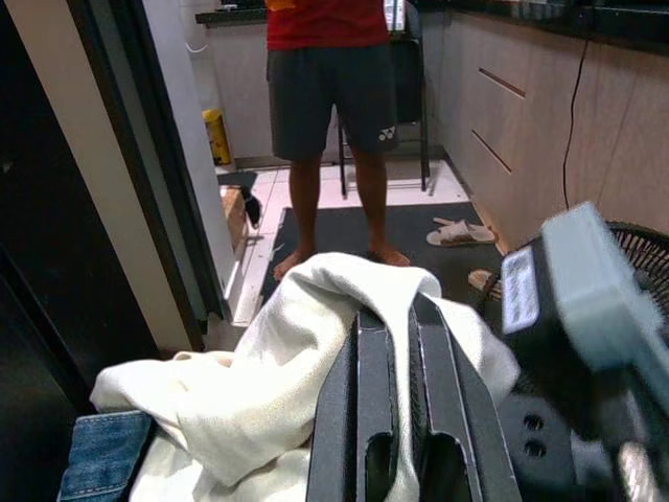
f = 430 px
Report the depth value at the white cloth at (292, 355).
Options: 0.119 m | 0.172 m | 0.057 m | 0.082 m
0.119 m
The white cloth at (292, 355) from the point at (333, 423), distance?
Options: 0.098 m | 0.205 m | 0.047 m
0.047 m
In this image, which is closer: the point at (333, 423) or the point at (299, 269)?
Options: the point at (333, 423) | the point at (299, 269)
the point at (333, 423)
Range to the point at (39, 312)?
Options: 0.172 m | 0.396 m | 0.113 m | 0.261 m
0.261 m
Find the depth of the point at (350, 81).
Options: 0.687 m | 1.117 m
1.117 m
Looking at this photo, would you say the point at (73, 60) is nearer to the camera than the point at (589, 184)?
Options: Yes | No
Yes
